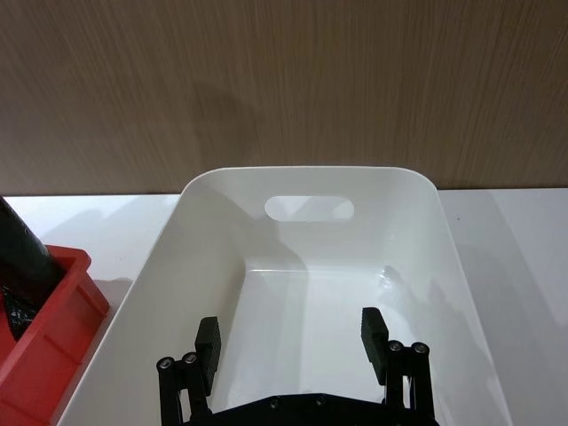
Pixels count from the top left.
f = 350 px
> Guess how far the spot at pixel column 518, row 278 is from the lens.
330 mm
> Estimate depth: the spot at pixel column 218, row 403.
274 mm
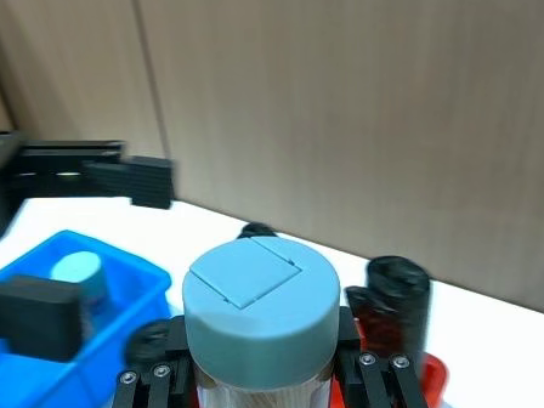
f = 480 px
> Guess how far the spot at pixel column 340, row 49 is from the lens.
465 mm
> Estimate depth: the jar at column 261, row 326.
124 mm
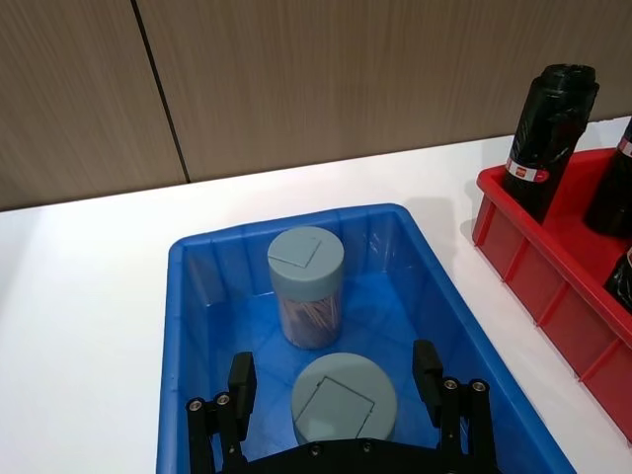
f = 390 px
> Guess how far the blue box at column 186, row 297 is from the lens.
252 mm
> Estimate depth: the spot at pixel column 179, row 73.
382 mm
